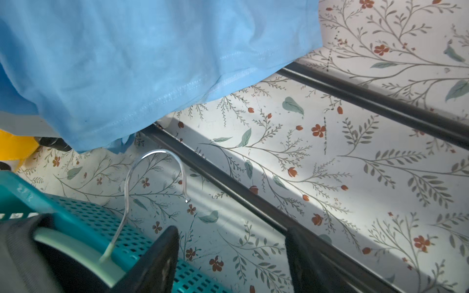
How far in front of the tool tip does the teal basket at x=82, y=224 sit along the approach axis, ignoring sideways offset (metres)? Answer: approx. 0.032 metres
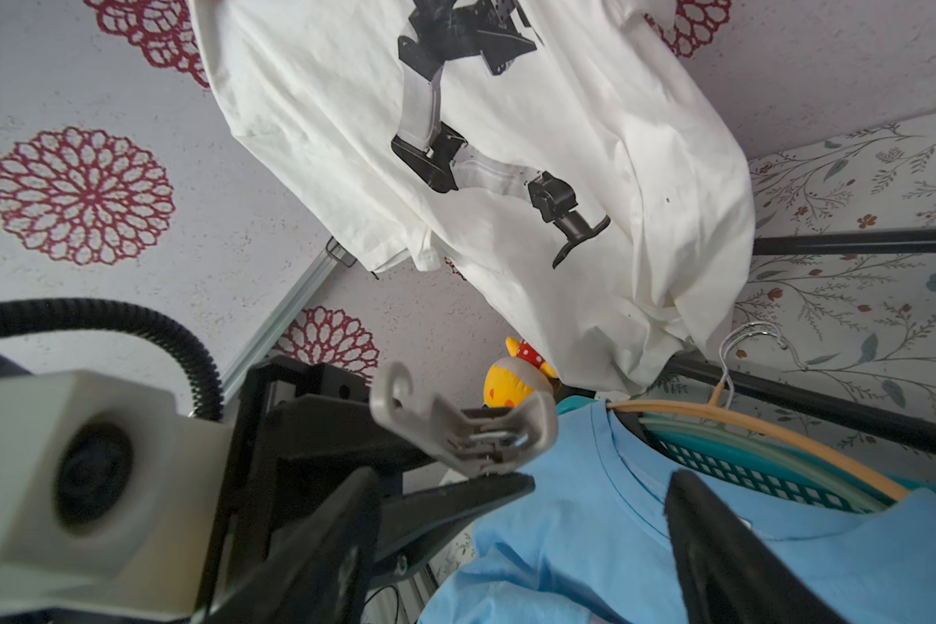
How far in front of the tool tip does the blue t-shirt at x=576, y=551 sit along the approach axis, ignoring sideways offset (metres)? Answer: approx. 0.100 metres
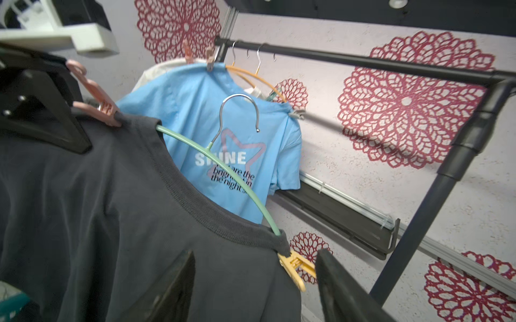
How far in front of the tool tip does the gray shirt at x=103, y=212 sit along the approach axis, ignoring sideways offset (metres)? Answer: approx. 0.080 metres
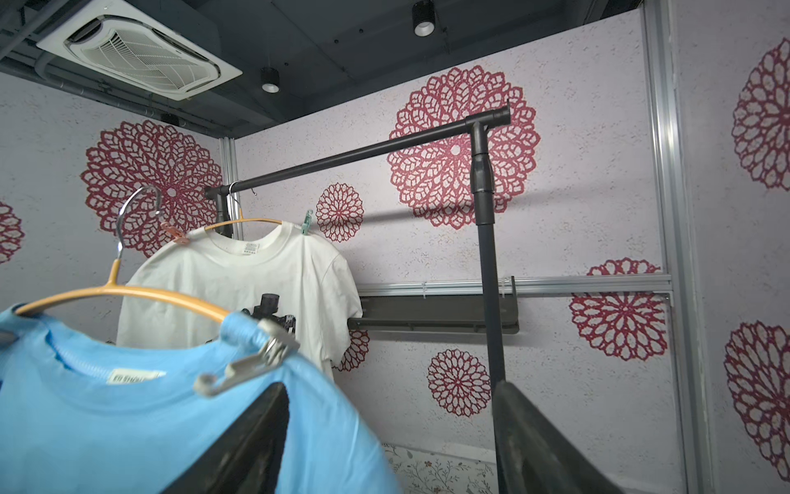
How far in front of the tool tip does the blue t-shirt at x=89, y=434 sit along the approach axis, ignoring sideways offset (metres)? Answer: approx. 0.056 metres
